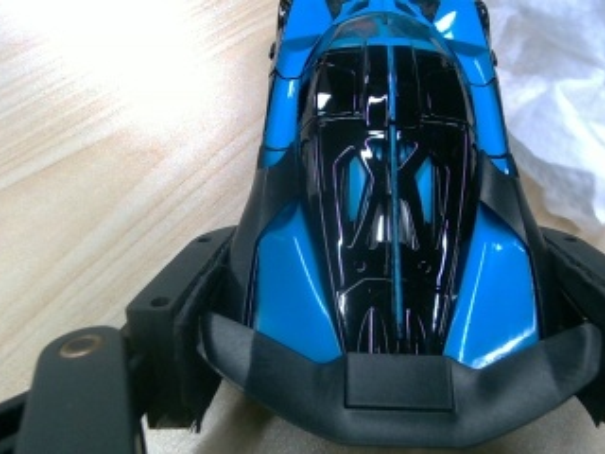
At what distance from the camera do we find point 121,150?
13.8cm

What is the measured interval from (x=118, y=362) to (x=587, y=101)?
14.6 cm

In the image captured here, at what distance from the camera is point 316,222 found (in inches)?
3.03

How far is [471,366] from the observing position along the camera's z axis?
2.48 inches

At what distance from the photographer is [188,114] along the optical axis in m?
0.14

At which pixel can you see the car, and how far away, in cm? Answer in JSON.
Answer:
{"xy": [396, 190], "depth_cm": 7.5}

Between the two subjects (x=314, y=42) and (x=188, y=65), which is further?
(x=188, y=65)

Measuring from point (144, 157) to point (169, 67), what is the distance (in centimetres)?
4.3

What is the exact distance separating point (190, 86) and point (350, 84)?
84 millimetres

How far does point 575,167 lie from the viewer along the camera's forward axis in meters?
0.10

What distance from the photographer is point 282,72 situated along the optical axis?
0.10m

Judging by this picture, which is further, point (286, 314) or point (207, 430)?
point (207, 430)

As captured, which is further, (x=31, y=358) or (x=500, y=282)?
(x=31, y=358)

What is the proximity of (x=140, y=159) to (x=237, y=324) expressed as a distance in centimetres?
8.8

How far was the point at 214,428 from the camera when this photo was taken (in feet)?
0.31

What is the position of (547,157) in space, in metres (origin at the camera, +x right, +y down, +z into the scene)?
(0.066, -0.019, 0.105)

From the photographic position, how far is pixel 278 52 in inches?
4.29

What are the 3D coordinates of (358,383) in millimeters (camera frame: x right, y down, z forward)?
(8, 22, 58)
